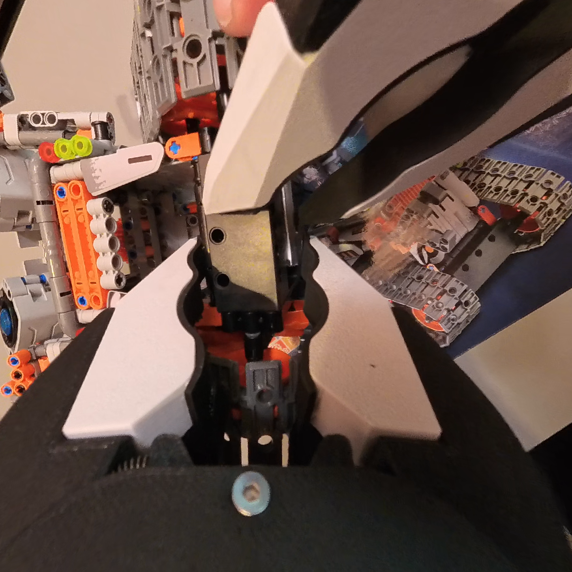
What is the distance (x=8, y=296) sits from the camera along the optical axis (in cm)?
13.8

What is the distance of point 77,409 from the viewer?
62mm

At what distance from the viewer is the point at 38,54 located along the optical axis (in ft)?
0.86

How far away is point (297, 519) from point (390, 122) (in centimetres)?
10.4

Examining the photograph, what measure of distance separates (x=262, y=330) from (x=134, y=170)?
80 millimetres

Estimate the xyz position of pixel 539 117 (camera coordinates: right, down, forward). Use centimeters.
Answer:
(6.7, -4.6, 9.1)

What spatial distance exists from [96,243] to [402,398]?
125mm

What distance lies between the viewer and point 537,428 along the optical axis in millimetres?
276

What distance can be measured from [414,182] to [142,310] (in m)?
0.09

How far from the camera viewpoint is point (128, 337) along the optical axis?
0.08 m

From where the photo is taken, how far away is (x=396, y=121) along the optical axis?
0.10m

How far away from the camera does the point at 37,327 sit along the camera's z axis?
0.473 feet

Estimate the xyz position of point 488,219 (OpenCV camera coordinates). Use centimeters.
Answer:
(11.4, -3.9, 19.3)

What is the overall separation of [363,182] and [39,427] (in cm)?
10.7

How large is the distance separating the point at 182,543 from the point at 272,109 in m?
0.07

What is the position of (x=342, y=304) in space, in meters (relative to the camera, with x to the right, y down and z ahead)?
(0.016, 0.005, 0.096)

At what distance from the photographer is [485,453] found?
0.208ft

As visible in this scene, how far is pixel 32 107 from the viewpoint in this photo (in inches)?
10.84
